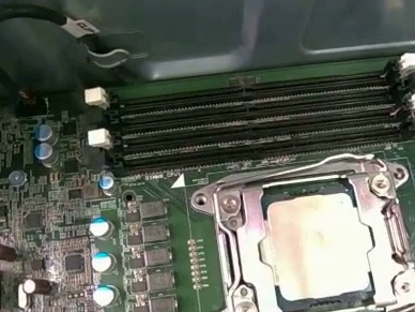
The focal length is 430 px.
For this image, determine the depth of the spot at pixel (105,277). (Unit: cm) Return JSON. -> {"answer_cm": 18}
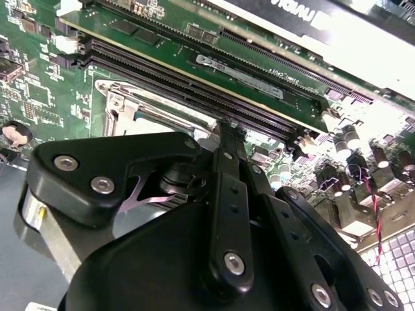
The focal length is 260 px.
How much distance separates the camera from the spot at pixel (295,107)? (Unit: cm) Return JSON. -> {"answer_cm": 13}
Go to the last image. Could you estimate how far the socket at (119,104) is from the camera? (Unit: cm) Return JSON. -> {"answer_cm": 17}
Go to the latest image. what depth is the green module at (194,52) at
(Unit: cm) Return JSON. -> {"answer_cm": 13}
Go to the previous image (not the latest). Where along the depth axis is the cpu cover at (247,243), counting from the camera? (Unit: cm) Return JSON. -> {"answer_cm": 18}
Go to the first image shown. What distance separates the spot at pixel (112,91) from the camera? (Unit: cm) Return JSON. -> {"answer_cm": 21}
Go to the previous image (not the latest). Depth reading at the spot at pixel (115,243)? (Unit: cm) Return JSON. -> {"answer_cm": 19}
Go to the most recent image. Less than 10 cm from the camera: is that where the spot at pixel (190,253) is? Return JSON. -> {"answer": true}
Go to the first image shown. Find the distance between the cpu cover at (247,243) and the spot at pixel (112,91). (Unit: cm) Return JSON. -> {"answer_cm": 10}
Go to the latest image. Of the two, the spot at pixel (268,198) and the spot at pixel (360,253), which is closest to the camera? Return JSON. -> {"answer": "spot at pixel (268,198)"}
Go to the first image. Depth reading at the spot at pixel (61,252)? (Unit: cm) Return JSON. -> {"answer_cm": 19}
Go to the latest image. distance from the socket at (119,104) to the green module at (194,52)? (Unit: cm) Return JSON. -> {"answer_cm": 7}
